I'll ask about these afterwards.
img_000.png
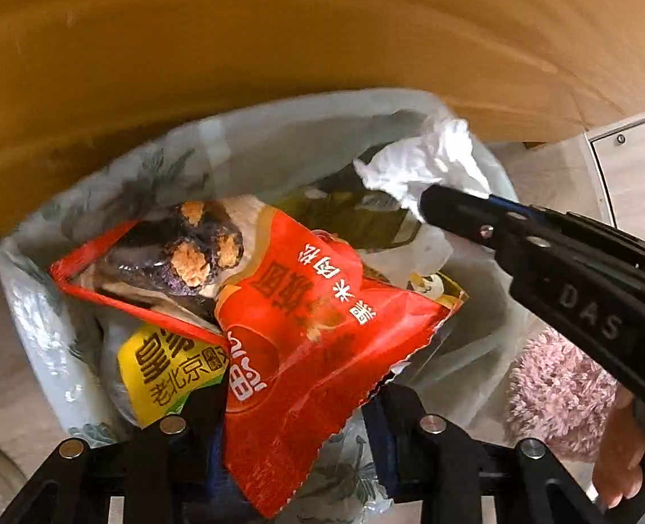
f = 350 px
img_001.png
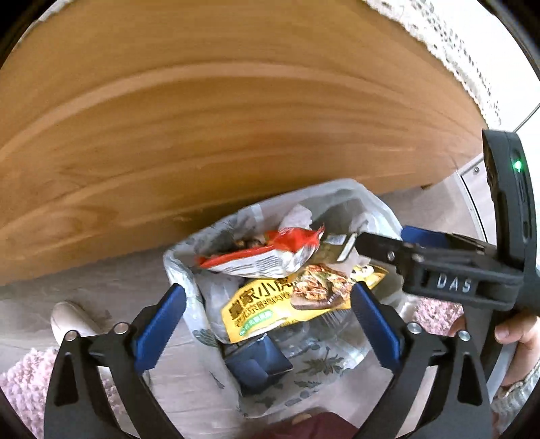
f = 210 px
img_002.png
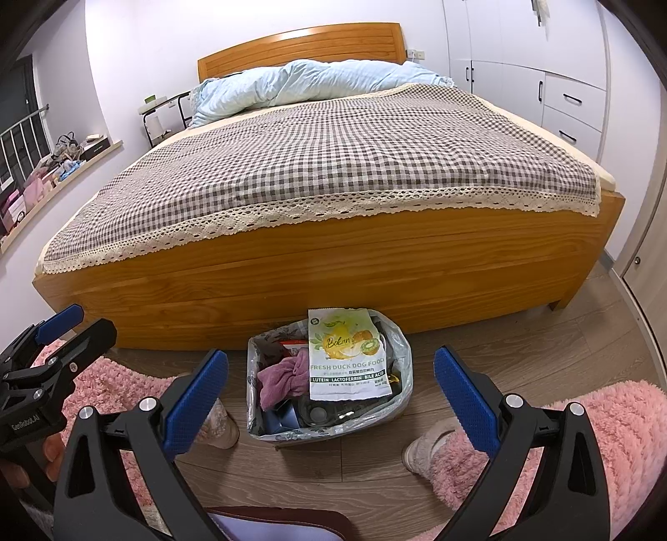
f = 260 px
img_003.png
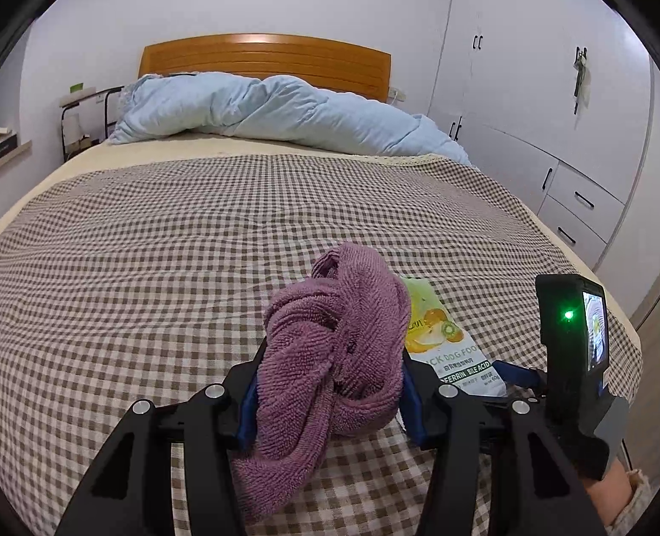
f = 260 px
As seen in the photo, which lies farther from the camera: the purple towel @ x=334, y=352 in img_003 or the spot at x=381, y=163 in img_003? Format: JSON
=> {"result": "spot at x=381, y=163 in img_003"}
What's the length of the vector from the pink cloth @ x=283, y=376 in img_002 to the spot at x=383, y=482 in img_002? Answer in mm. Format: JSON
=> {"result_mm": 319}
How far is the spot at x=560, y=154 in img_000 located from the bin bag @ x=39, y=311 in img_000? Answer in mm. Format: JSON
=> {"result_mm": 1074}
